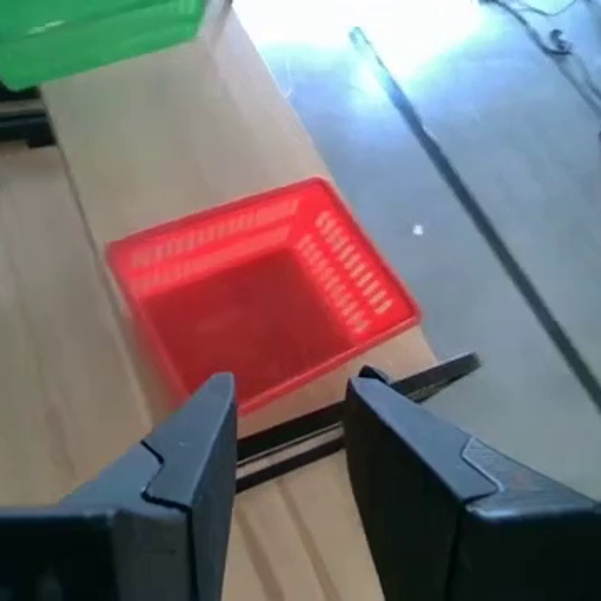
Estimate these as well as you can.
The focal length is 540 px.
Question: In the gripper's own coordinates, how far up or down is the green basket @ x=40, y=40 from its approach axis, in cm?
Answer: 8.6 cm up

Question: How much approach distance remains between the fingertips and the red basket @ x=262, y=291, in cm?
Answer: Around 24.4 cm

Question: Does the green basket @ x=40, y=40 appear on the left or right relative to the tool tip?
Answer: Left

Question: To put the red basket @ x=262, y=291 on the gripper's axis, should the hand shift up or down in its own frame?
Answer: Down

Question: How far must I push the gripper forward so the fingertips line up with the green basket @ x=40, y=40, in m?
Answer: Around 0.234 m

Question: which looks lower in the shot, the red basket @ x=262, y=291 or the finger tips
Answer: The finger tips

